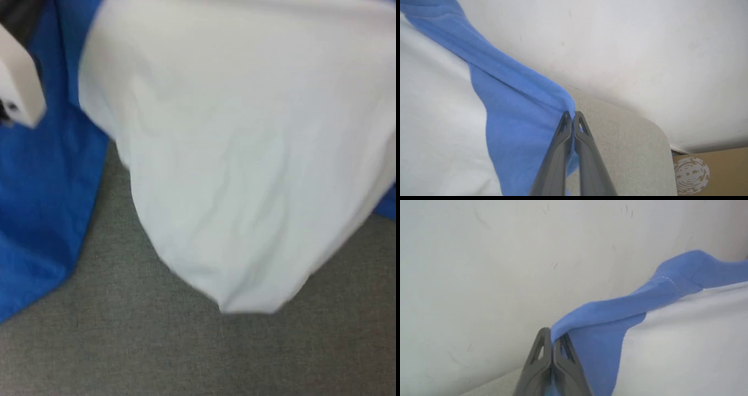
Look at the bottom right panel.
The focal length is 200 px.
How far away from the viewer does the spot at pixel column 534, row 234 sit? Roughly is fine. Reply in plain English.
About 0.34 m from the camera.
Hey, which is nearer the camera, the spot at pixel column 541, row 204 or the spot at pixel column 634, row 260? Reply in plain English.
Should be the spot at pixel column 541, row 204.
How far is the spot at pixel column 400, row 243 from where the picture was taken? Roughly is fine. Reply in plain English.
About 0.25 m from the camera.
How much distance separates the camera from the spot at pixel column 646, row 248? Roughly is fine. Reply in plain English.
Approximately 0.51 m.
0.8 m: is the spot at pixel column 541, row 291 farther than that from the camera?
no
